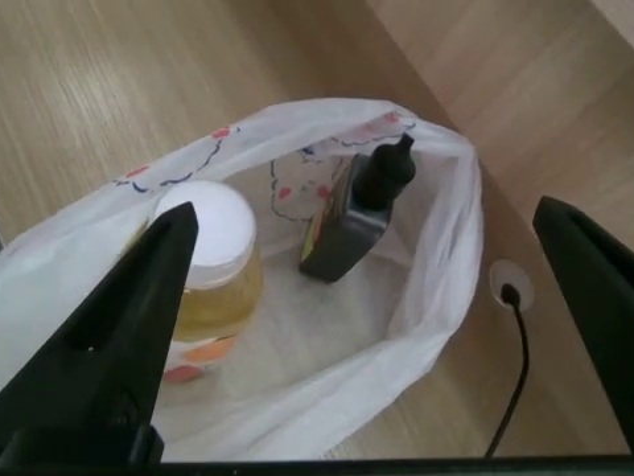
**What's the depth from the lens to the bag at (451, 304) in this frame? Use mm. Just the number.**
303

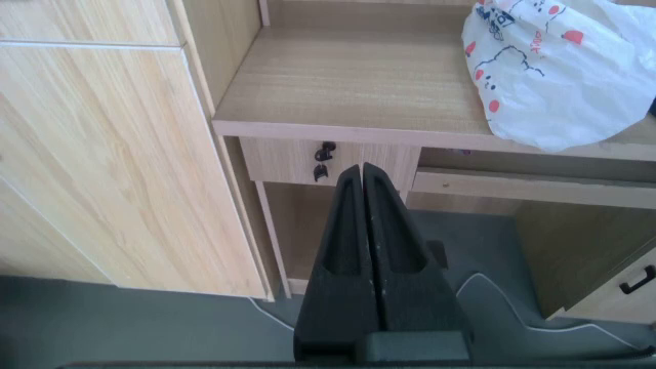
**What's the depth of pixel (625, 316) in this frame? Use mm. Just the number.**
911

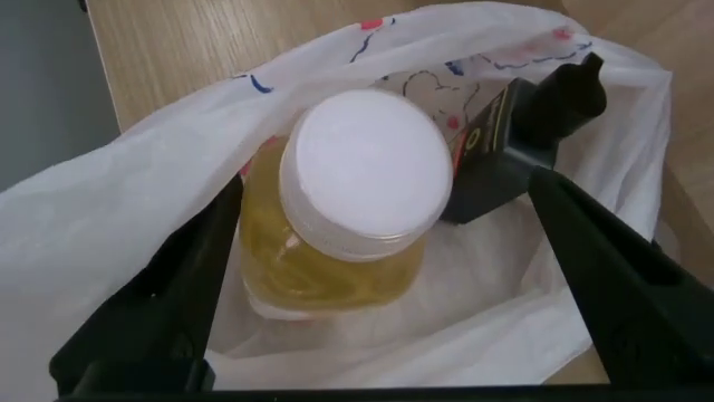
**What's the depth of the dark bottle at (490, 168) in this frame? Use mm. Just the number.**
208

